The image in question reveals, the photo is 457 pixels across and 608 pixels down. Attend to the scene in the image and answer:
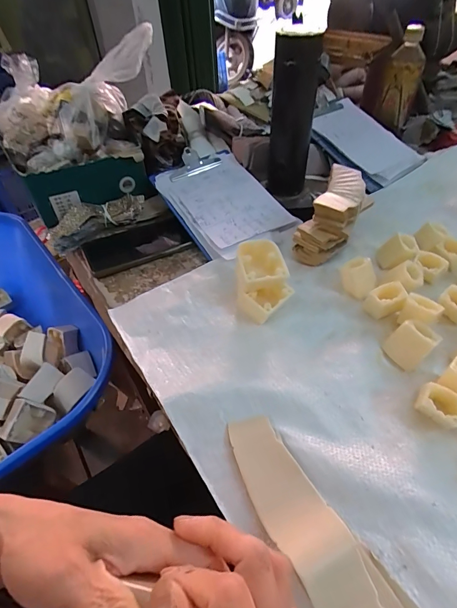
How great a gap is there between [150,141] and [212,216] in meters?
0.165

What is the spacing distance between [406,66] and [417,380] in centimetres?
63.2

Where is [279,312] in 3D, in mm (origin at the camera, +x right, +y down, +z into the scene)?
(61, 10, 411)

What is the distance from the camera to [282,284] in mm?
401

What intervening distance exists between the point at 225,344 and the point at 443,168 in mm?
545

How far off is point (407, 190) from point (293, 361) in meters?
0.408

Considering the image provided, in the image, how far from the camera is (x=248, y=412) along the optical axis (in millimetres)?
315

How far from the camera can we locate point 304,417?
314mm

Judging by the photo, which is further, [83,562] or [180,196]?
[180,196]

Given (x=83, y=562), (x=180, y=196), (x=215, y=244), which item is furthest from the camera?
(x=180, y=196)

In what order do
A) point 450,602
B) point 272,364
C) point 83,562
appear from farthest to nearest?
point 272,364 → point 450,602 → point 83,562

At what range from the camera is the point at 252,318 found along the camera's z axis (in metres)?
0.393

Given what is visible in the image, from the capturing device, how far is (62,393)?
487mm

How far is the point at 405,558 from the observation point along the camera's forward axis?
0.803 feet

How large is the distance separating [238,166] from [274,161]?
0.062 meters

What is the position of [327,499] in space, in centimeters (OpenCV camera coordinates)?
(7.8, 15.4, 27.1)

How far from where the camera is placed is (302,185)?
61.7cm

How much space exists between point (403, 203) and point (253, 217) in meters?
0.252

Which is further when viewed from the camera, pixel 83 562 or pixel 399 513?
pixel 399 513

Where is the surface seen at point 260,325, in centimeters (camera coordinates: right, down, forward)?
(3.7, 2.5, 39.1)

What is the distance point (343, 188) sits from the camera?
0.462 meters

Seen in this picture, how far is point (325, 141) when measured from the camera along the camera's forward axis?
0.637 m
